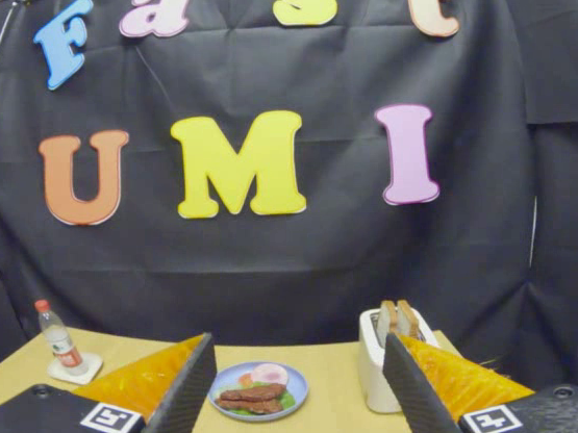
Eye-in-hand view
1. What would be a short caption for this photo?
Robot gripper facing a breakfast table
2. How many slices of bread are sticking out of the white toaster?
There are two slices of bread.
3. How long would a straight line from the food plate at pixel 258,390 to the spot at pixel 217,113 be (centimetres)?
I get 75.6 centimeters.
4. Is the food plate at pixel 258,390 or is the spot at pixel 95,183 the farther one from the camera?
The spot at pixel 95,183 is deeper.
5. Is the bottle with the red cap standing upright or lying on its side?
Standing upright
